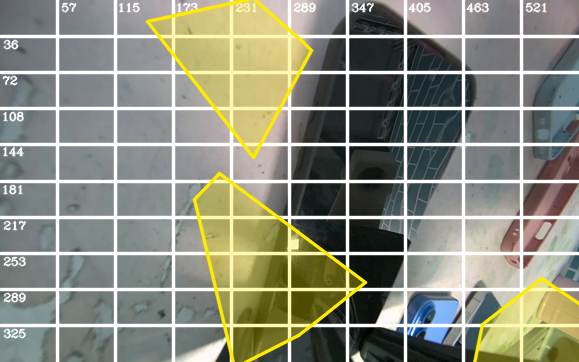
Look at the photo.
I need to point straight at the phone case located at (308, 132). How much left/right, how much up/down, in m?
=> right: 0.012, up: 0.073
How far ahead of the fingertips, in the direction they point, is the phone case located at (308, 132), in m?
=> 0.025
